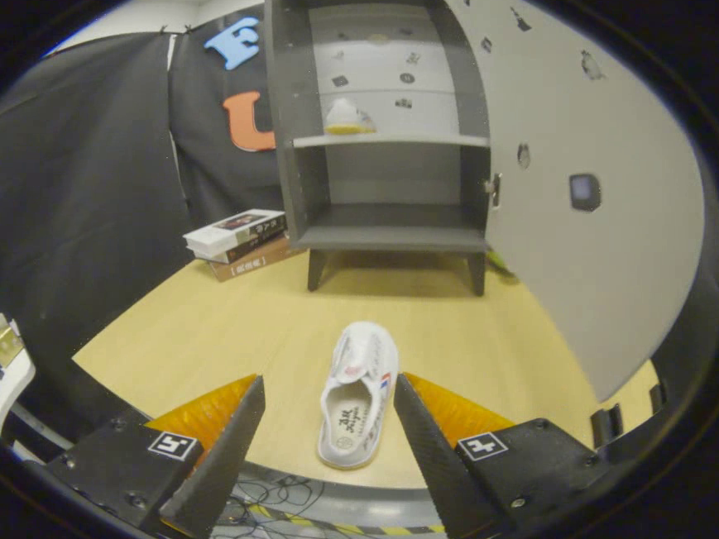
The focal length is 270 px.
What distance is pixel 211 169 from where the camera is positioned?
2.678 ft

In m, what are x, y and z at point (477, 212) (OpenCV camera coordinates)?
(0.259, -0.141, 0.525)

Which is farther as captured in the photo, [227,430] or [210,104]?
[210,104]

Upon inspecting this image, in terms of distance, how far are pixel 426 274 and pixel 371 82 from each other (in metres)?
0.58

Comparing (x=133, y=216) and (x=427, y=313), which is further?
(x=133, y=216)

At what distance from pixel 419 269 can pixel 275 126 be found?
0.47m

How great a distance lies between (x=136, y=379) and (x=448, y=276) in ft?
2.17

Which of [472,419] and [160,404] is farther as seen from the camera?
[160,404]

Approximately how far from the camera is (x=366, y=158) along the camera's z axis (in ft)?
2.10

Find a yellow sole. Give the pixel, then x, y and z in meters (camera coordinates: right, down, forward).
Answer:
(347,130), at (-0.012, -0.268, 0.389)

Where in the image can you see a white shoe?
(357, 396)

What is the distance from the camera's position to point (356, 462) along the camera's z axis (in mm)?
189

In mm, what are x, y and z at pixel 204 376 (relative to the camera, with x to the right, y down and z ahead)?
(-215, 177, 303)

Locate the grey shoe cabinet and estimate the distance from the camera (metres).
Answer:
(387,237), 0.481 metres

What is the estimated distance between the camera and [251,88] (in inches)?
26.91

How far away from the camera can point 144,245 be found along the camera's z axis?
73.0cm

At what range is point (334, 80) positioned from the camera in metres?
0.52

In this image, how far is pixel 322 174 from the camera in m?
0.61

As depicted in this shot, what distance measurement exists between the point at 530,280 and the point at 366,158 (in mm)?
528

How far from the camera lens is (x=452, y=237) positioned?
0.48 metres
